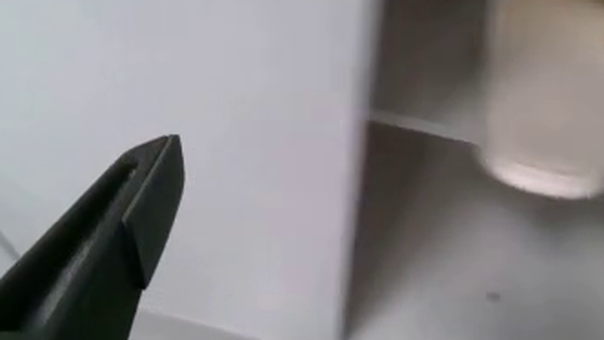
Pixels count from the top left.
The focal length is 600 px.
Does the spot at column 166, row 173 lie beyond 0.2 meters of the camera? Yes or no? no
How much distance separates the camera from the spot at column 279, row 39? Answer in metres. Relative to the camera, the spot at column 279, row 39 sits at a depth of 0.23 meters.
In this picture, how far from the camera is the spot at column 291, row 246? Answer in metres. The z-distance from the camera to the spot at column 291, row 246 is 0.35 meters.
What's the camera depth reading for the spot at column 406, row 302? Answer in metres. By my estimate, the spot at column 406, row 302 is 0.51 meters from the camera.
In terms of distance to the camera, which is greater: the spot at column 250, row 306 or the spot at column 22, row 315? Checking the spot at column 250, row 306 against the spot at column 22, row 315, the farther from the camera turns out to be the spot at column 250, row 306.
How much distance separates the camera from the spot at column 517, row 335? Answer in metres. The spot at column 517, row 335 sits 0.49 meters from the camera.
